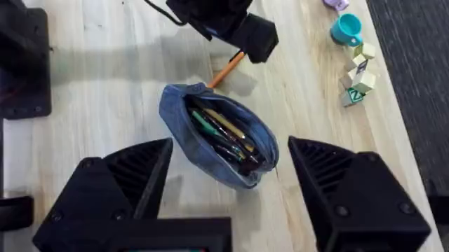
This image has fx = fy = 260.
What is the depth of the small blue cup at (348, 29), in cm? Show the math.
Real size: about 6.2 cm
Endpoints: (330, 31), (360, 29)
Size in the image = sqrt((360 - 330)^2 + (31 - 29)^2) = 30 px
Depth = focal length * real size / size in the image = 260 * 6.2 / 30 = 53.7 cm
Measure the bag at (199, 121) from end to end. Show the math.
Real size: about 22.6 cm
Endpoints: (162, 95), (269, 170)
Size in the image = sqrt((269 - 162)^2 + (170 - 95)^2) = 131 px
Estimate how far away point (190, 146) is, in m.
0.40
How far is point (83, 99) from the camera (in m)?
0.45
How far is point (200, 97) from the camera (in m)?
0.43
